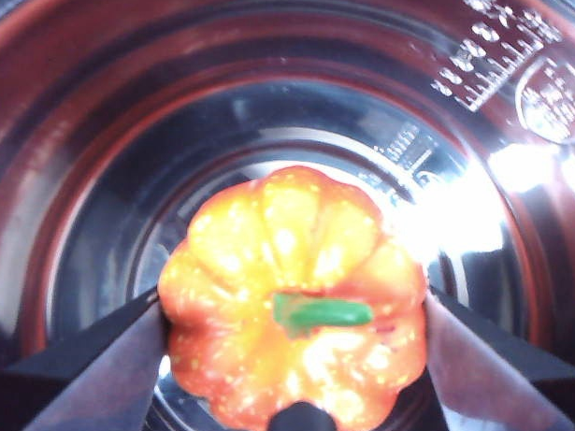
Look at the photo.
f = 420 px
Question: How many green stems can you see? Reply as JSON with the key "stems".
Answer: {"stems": 1}

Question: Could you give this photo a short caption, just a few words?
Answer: Toy pumpkin above a shiny container

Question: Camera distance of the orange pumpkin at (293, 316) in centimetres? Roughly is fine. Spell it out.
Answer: Eleven centimetres

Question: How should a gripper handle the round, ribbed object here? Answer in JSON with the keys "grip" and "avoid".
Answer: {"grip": "hold it gently by opposite sides of its rounded body", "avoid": "pulling on the stem or squeezing hard"}

